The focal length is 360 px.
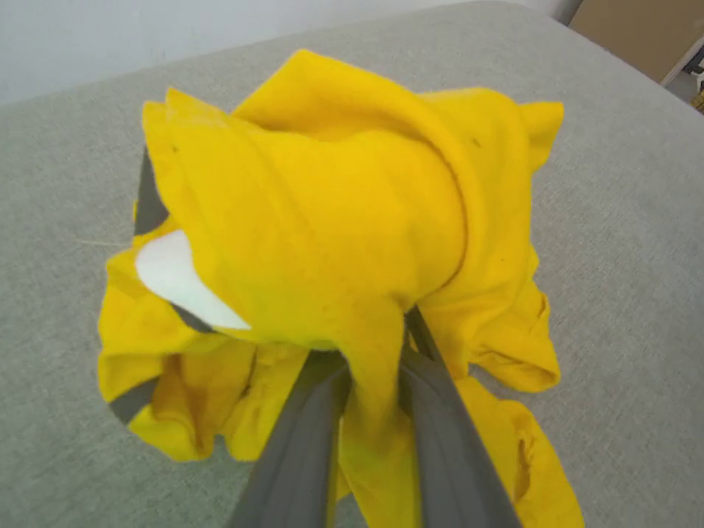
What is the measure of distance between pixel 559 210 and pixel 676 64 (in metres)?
0.826

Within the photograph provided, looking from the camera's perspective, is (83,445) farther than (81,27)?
No

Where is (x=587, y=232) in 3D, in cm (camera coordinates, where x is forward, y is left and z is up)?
(20.0, -13.8, 1.8)

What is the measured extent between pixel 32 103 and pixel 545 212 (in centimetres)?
30.2

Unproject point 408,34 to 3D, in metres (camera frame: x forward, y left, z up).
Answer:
(0.327, -0.051, 0.215)

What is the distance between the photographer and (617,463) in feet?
0.447

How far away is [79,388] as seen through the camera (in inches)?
4.87

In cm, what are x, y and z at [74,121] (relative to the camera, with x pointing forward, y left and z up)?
(20.3, 15.1, 7.8)

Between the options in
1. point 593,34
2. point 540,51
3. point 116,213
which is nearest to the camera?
point 116,213

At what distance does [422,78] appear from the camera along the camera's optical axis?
0.274 metres

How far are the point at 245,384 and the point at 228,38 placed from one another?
397 mm

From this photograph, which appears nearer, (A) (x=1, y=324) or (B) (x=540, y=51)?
(A) (x=1, y=324)

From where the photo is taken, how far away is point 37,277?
0.145 meters

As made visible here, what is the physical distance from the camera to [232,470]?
0.115 metres

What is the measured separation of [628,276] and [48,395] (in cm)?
26.3

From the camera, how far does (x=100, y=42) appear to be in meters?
0.321

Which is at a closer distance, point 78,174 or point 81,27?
point 78,174

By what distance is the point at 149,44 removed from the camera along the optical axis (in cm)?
34.5

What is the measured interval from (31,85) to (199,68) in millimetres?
183

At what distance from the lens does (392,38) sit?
319mm

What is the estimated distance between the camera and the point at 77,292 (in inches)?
5.61

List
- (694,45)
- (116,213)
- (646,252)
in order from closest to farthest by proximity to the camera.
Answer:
(116,213), (646,252), (694,45)

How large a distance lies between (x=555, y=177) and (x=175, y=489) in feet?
0.817
